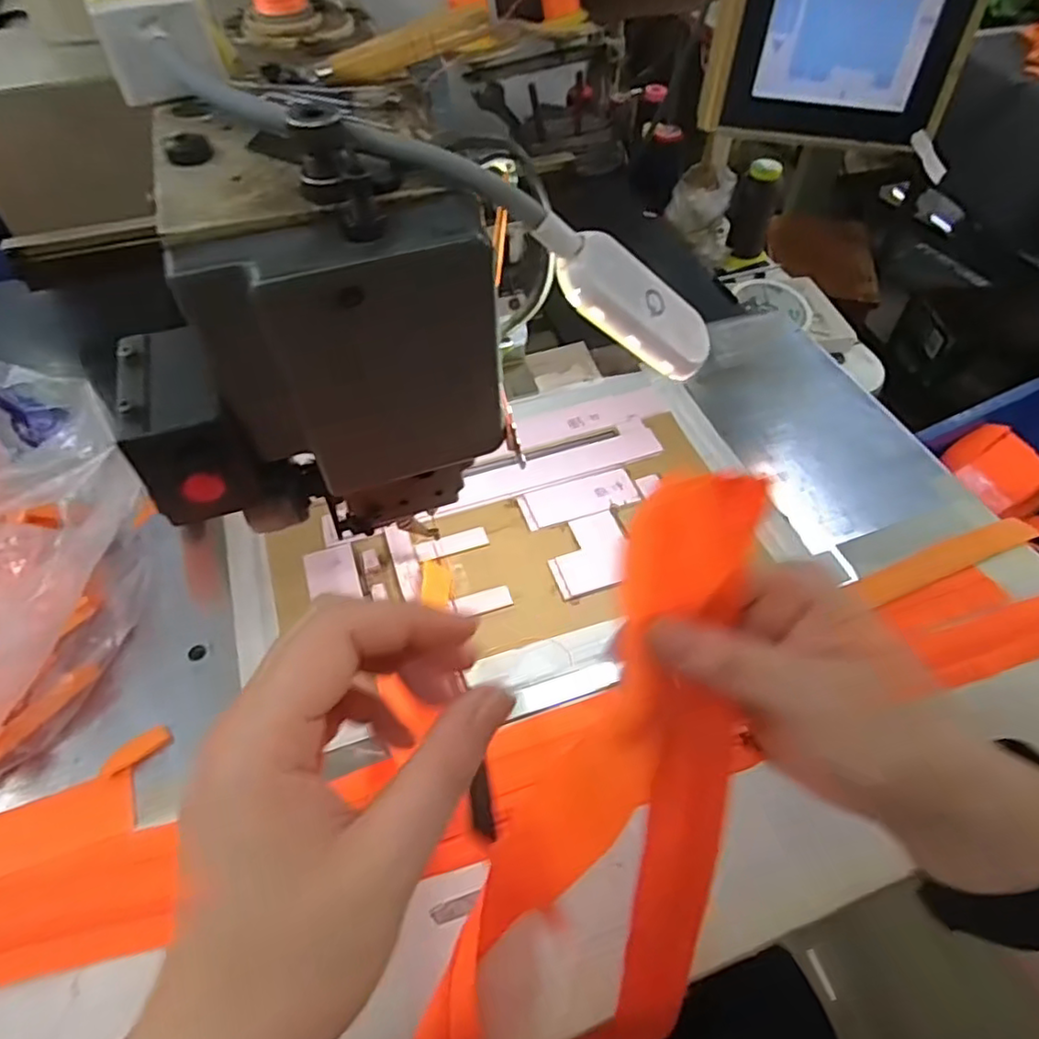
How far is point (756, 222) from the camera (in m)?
0.77
